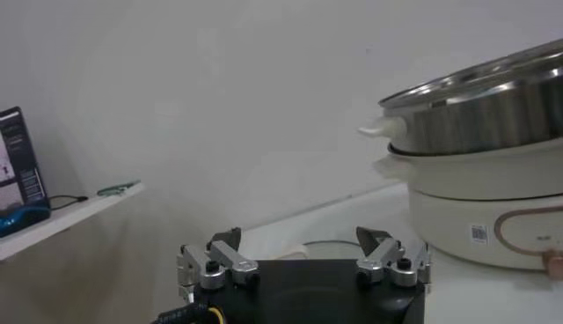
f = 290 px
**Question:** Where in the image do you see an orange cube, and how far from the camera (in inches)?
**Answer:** This image doesn't seem to have an orange cube in it.

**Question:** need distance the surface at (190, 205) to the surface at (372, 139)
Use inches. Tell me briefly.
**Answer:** Approximately 19.6 inches.

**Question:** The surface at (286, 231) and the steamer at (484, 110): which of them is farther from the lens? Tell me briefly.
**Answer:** The surface at (286, 231) lies farther out.

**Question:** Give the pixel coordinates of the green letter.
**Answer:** I don't see any green letter in this image.

